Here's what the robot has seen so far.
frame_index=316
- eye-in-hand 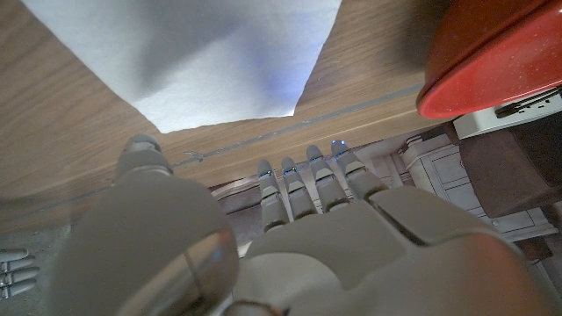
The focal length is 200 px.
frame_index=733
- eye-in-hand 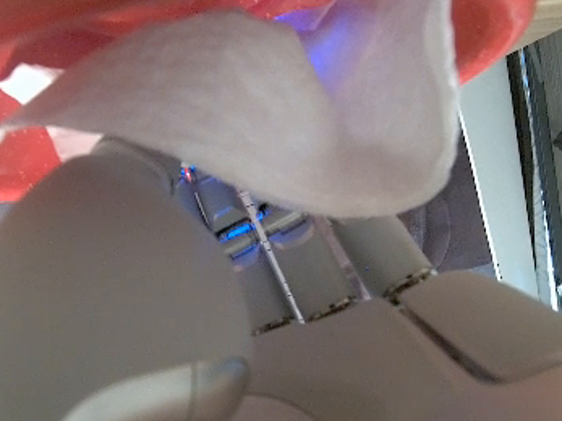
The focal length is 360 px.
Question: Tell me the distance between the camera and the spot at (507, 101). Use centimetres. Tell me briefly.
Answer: 166.4 cm, roughly.

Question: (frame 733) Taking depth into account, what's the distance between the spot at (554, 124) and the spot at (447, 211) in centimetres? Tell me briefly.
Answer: approx 124.2 cm

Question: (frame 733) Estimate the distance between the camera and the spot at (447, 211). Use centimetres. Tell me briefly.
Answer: Close to 66.9 cm.

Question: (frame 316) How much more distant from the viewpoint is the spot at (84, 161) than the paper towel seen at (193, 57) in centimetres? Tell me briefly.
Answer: Around 11.8 cm, I think.

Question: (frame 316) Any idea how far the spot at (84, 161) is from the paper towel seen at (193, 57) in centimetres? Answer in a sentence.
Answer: I get 23.3 cm.

